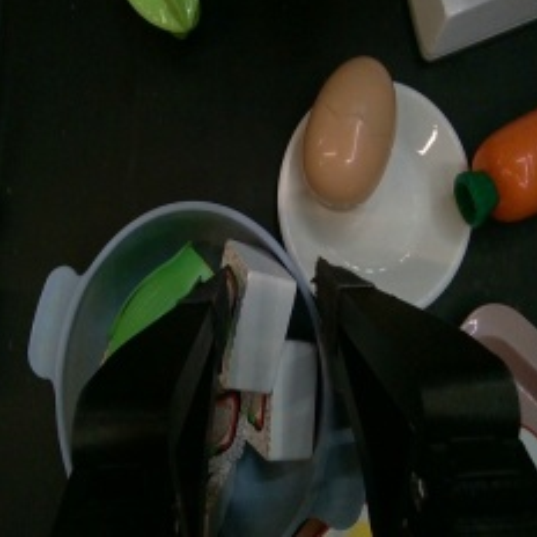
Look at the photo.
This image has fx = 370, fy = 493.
Input: How far should the jaws open to grab the egg? Give it in metres.
Output: 0.039 m
Input: Distance from the egg near (348, 133) to the white plate near (420, 258)? Give it in metres.
Output: 0.064 m
Input: I'd like the distance from the camera to the grey bowl. Give it in metres.
Output: 0.161 m
Input: Which is farther away in this picture, the carrot or the white plate?
Output: The white plate
